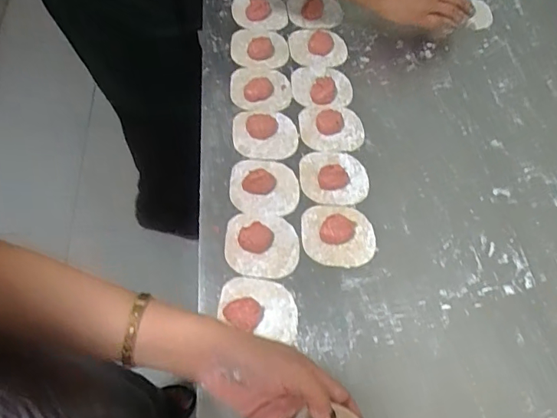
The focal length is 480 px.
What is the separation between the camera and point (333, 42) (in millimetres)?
708

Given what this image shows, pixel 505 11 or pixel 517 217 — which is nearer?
pixel 517 217

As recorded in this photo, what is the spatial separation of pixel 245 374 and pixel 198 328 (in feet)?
0.159

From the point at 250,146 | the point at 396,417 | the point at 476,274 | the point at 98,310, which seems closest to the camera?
the point at 98,310

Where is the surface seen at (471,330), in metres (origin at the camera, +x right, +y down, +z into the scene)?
(0.210, 0.132, 0.533)

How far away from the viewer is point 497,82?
70.2 cm

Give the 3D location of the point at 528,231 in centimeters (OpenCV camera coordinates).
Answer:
(30.6, 2.6, 59.5)

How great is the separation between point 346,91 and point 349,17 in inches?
5.11

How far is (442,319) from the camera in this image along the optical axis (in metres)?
0.537

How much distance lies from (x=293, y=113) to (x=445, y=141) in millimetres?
211

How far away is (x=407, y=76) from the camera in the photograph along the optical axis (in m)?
0.700

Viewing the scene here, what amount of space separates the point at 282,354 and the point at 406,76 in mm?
490

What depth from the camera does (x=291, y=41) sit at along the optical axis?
71.3cm

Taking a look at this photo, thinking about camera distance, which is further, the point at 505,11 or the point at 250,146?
the point at 505,11

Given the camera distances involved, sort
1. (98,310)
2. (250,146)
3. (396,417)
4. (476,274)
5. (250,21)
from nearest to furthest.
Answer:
(98,310), (396,417), (476,274), (250,146), (250,21)

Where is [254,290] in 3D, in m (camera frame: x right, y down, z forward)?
(-0.027, 0.091, 0.539)

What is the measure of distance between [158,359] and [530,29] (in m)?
0.743

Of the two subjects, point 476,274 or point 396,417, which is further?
point 476,274

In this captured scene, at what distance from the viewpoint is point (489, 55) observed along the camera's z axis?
0.728 metres

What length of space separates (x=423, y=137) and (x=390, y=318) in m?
0.257

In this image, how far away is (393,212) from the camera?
598mm

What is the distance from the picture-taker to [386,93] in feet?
2.220

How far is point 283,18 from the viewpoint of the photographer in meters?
0.725
